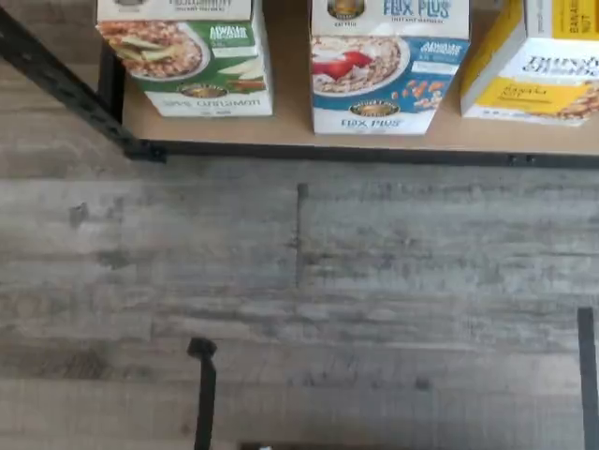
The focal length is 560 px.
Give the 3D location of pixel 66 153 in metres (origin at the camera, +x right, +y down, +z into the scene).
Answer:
(-0.310, -0.105, 0.732)

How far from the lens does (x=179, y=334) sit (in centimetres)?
70.1

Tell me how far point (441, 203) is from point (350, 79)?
260 mm

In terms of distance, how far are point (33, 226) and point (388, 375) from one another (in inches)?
19.05

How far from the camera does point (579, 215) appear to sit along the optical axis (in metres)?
0.701

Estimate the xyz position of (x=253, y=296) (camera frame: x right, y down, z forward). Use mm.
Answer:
(-68, 76, 701)

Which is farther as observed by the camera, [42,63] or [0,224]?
[0,224]

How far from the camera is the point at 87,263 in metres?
0.715

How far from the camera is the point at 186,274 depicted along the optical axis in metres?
0.708

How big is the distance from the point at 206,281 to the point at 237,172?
0.143 metres

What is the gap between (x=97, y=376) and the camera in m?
0.700

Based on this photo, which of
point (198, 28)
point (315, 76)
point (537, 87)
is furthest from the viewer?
point (537, 87)

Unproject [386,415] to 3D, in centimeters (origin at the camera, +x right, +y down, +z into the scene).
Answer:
(9.4, 21.6, 68.0)

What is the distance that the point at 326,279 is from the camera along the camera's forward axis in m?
0.700

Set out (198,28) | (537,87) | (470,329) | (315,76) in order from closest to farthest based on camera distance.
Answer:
(198,28), (315,76), (537,87), (470,329)

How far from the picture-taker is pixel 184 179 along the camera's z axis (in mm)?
722

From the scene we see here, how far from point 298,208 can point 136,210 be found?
20.6 cm

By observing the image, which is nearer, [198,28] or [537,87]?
[198,28]

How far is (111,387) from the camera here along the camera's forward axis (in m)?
0.698

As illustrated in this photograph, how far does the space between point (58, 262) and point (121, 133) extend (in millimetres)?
211

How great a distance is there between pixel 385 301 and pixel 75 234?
399 millimetres

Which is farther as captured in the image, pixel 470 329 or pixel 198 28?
pixel 470 329

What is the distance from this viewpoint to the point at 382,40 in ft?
1.462
